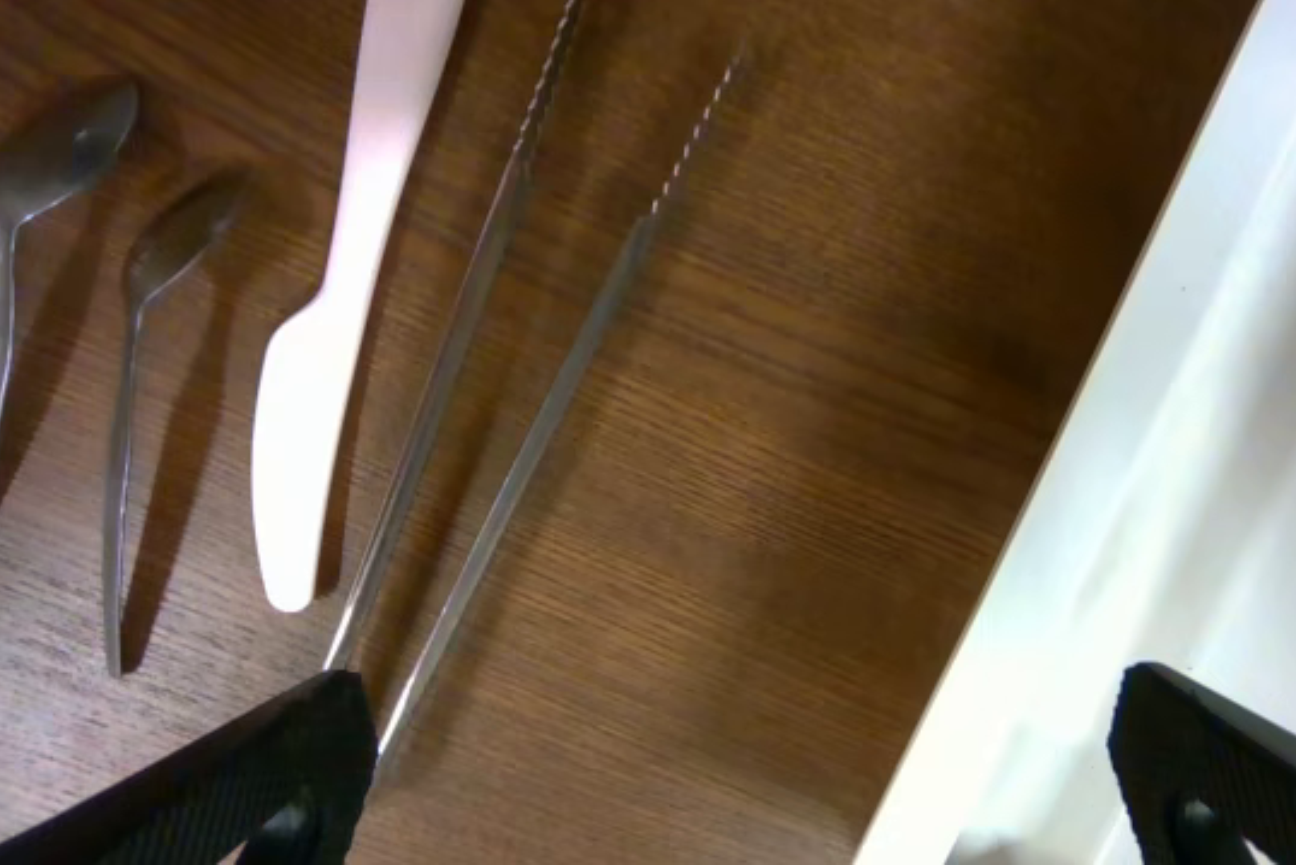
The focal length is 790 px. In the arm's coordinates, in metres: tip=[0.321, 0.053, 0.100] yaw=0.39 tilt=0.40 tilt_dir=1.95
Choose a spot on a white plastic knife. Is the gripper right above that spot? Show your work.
White plastic knife: at (369, 186)
Where the gripper would land: (745, 539)
Offset right in the image ≈ -0.093 m
Offset up in the image ≈ 0.089 m
Image right, in the arm's axes = (cos(yaw), sin(yaw)) = (cos(0.39), sin(0.39)) = (0.925, 0.380)
Image up, in the arm's axes = (-sin(yaw), cos(yaw)) = (-0.380, 0.925)
Move = offset right · image right + offset up · image up = -0.093 · (0.925, 0.380) + 0.089 · (-0.380, 0.925) = (-0.120, 0.047) m
New position = tip + move = (0.321, 0.053) + (-0.120, 0.047) = (0.201, 0.100) m
Distance to move = √((-0.120)² + 0.047²) = 0.129 m
Lined up (within 0.02 m)? 0.129 ≥ 0.02, so no
